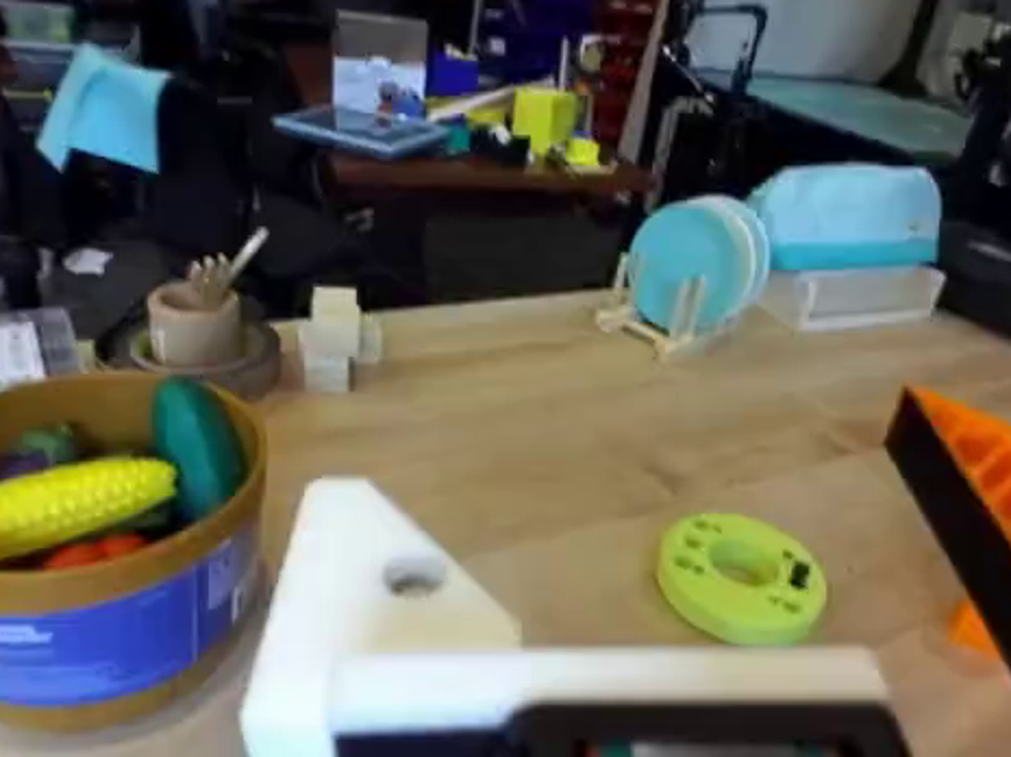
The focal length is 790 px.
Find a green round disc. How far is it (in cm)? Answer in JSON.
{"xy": [740, 575], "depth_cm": 44.3}
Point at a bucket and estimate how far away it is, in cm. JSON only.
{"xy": [79, 644], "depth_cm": 27.8}
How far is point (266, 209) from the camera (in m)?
2.13
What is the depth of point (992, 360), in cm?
76.6
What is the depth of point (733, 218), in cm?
66.8
